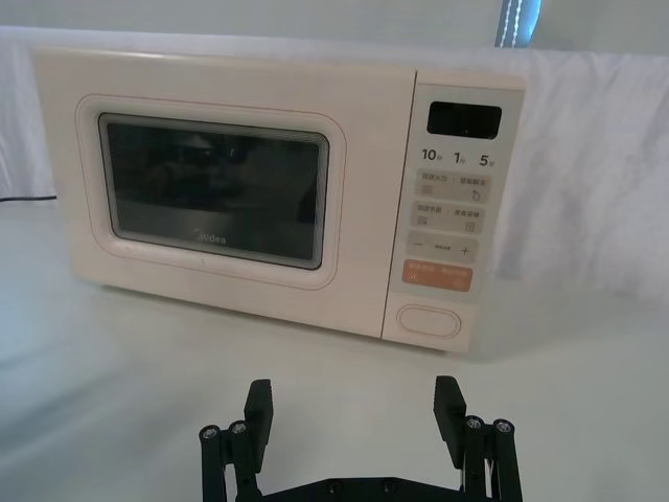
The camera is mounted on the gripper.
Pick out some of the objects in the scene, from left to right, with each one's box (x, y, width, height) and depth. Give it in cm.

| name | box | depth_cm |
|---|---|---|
| white cloth | [0, 28, 669, 275] | 59.0 |
| white microwave oven | [34, 48, 490, 302] | 35.0 |

